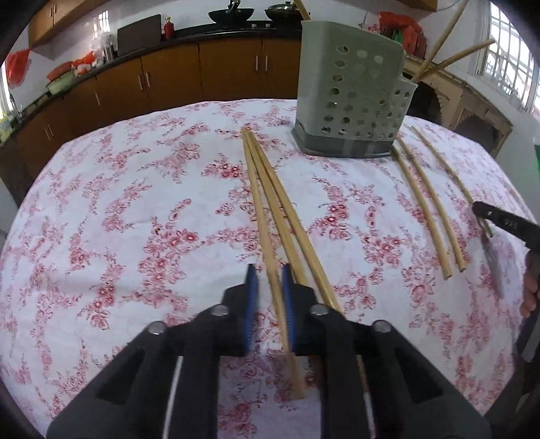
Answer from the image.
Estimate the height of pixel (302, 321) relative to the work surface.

4.2cm.

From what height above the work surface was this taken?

12.5cm.

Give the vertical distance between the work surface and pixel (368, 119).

5.0cm.

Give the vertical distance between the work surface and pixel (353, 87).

8.2cm.

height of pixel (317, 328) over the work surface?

4.3cm.

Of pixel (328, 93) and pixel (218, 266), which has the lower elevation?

Pixel (218, 266).

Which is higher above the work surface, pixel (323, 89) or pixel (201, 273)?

Pixel (323, 89).

